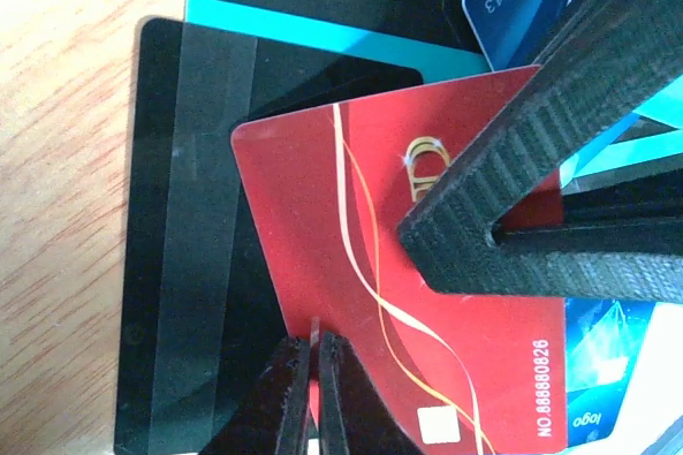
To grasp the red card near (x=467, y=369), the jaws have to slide right.
